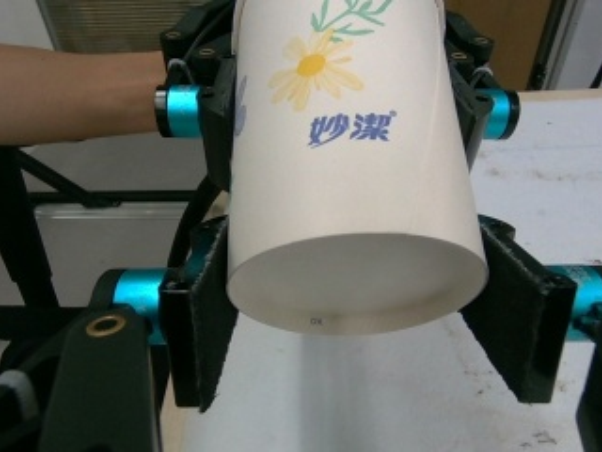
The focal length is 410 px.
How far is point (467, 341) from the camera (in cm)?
22.5
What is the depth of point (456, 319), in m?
0.24
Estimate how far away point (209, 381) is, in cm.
7.7
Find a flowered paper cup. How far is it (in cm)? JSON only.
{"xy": [358, 257], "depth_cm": 6.8}
